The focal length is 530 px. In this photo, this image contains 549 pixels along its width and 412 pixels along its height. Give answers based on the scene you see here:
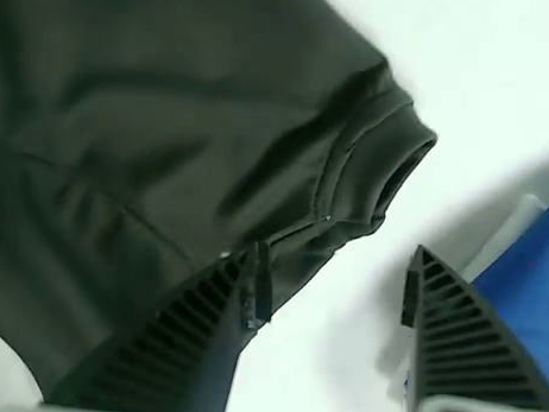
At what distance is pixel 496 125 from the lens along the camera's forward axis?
236 millimetres

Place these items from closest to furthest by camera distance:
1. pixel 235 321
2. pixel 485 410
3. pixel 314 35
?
pixel 485 410 < pixel 235 321 < pixel 314 35

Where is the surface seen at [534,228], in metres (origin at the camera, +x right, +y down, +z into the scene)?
(0.112, 0.010, 0.226)

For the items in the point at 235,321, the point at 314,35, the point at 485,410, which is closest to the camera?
the point at 485,410

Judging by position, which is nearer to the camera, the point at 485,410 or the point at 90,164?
the point at 485,410

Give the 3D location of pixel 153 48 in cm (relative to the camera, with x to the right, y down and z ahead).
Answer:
(-4.8, -6.4, 21.7)

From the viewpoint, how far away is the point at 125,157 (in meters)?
0.227

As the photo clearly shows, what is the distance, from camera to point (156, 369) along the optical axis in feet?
0.300

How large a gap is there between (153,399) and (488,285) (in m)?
0.173

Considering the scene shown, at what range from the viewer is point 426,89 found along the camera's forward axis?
23.0 centimetres

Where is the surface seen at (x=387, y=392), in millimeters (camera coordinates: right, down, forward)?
(56, 91, 264)

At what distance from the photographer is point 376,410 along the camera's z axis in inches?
10.50

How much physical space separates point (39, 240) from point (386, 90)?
6.28 inches

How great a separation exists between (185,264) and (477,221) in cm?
13.5

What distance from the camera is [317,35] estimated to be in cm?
21.8

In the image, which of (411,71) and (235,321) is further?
(411,71)

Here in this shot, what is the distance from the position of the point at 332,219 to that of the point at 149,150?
0.084 meters

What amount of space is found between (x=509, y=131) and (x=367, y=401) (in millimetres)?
146

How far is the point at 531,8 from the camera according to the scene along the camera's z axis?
224mm

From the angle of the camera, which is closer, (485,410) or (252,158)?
(485,410)

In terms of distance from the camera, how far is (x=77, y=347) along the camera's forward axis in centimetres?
24.3

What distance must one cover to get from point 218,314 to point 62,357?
166mm

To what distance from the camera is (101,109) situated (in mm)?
222
